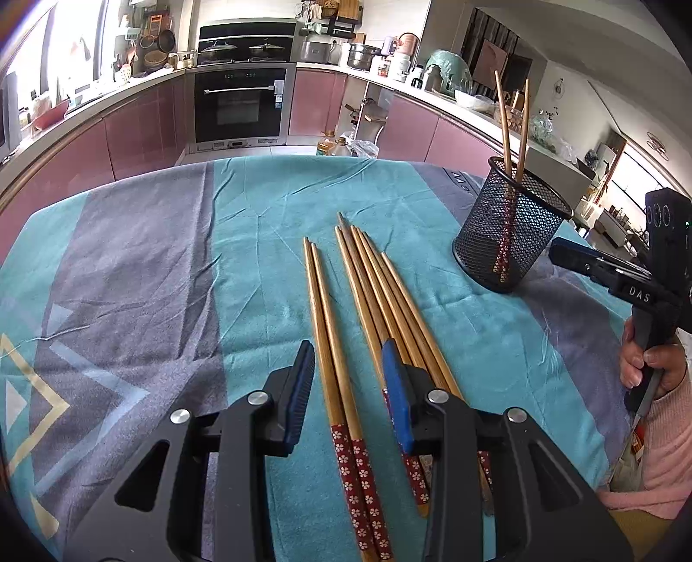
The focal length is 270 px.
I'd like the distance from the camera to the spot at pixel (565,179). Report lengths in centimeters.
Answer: The camera is 66.0 cm from the spot at pixel (565,179).
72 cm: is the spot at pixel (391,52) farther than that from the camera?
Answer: yes
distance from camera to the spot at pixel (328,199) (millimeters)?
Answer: Depth: 250 mm.
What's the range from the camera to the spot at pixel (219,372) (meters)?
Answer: Estimated at 0.122 m.
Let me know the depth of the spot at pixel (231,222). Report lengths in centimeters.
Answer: Around 20.1 cm.
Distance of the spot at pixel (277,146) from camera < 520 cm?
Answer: yes
